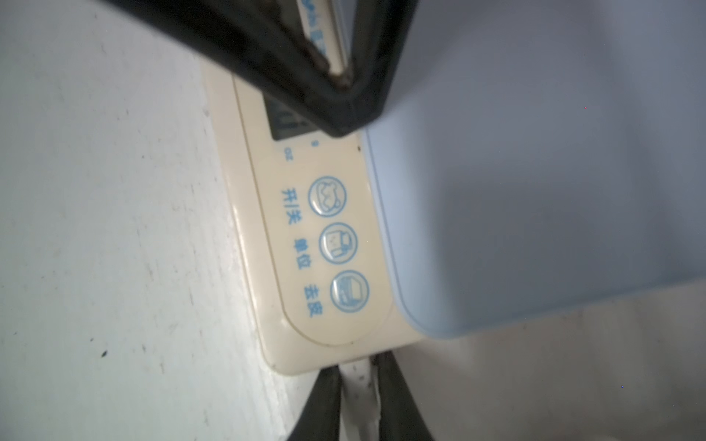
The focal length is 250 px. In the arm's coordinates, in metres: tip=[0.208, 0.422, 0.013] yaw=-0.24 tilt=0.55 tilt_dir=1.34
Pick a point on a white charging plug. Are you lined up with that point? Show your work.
White charging plug: pixel (359, 385)
Spot straight below the gripper: (357, 360)
Offset right in the image ≈ 0.001 m
Offset up in the image ≈ -0.009 m
Image right, in the arm's axes = (cos(yaw), sin(yaw)) = (cos(-0.24), sin(-0.24)) = (0.971, -0.238)
Image up, in the arm's axes = (-sin(yaw), cos(yaw)) = (0.238, 0.971)
Move = offset right × image right + offset up × image up = 0.001 × (0.971, -0.238) + (-0.009) × (0.238, 0.971) = (-0.001, -0.009) m
Target = tip + move = (0.208, 0.422) + (-0.001, -0.009) = (0.207, 0.413) m
Distance to move = √((-0.001)² + (-0.009)²) = 0.009 m
Lined up (within 0.02 m)? 0.009 < 0.02, so yes
